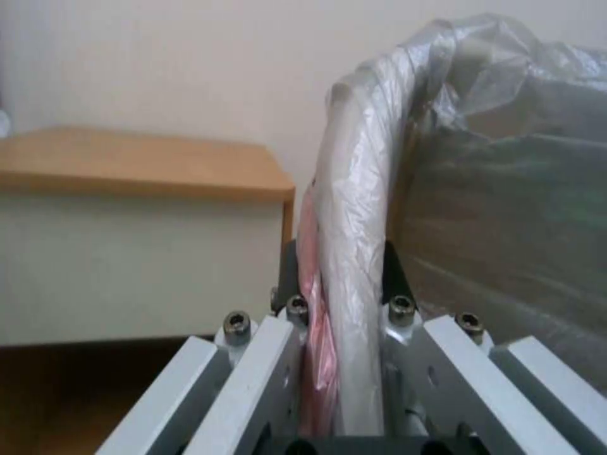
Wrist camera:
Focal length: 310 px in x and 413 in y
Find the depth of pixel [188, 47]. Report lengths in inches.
I'd say 24.8in.
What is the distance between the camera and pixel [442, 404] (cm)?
7.8cm or so.
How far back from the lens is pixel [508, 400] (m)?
I'd say 0.064m.
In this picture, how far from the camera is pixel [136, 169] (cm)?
37.8cm from the camera.
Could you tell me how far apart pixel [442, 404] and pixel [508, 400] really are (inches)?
That's roughly 0.7in.
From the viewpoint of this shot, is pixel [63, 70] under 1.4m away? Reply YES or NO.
YES
